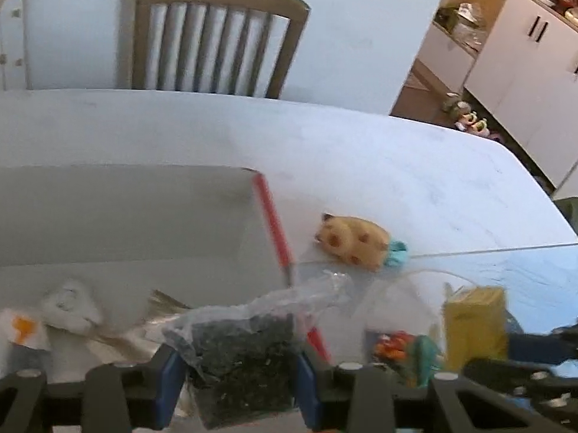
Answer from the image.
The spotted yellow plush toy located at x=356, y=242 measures 5 centimetres across.
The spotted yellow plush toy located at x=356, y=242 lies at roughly 43 centimetres from the camera.
